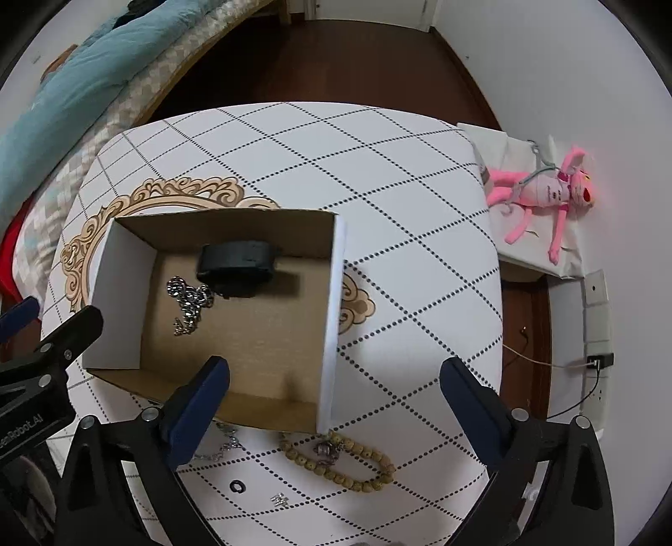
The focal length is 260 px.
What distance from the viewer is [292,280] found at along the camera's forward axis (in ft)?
0.67

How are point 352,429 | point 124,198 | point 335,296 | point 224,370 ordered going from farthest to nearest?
1. point 124,198
2. point 352,429
3. point 335,296
4. point 224,370

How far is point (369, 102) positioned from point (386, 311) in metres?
1.01

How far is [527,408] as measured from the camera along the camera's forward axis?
566mm

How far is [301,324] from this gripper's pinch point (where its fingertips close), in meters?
0.07

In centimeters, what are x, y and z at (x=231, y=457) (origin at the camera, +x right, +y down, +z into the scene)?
(-8.5, 14.2, 16.7)

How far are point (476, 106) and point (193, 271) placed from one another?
1.35 metres

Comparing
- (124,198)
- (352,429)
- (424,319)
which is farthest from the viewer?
(124,198)

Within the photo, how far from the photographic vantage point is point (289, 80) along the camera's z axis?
88.6 centimetres

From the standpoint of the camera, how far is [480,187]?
0.768ft

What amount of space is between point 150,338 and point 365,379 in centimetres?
19.0

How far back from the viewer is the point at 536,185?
1.530ft

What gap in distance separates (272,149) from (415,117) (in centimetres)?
17.7

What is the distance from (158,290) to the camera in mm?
197

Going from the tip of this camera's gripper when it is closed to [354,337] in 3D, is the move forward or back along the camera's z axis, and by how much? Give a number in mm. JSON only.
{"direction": "forward", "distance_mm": 66}

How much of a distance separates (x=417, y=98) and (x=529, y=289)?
0.90 metres

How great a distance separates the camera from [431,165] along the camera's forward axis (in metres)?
0.24

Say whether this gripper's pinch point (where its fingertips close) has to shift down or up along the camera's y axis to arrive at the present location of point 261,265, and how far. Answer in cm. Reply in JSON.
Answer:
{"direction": "up", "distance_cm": 4.8}

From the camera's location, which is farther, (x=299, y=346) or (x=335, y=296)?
(x=299, y=346)

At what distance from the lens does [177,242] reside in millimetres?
187

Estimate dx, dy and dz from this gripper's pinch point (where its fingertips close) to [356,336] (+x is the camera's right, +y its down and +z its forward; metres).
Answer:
(0.016, 0.003, 0.066)

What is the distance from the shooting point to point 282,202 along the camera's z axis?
0.729 ft

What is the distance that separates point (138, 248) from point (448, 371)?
0.789ft

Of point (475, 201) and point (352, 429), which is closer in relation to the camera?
point (352, 429)

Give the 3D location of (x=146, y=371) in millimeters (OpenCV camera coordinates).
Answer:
(-165, 76, 175)

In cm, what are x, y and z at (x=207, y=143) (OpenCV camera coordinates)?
(-14.7, -16.4, 24.2)

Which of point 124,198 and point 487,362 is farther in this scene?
point 124,198
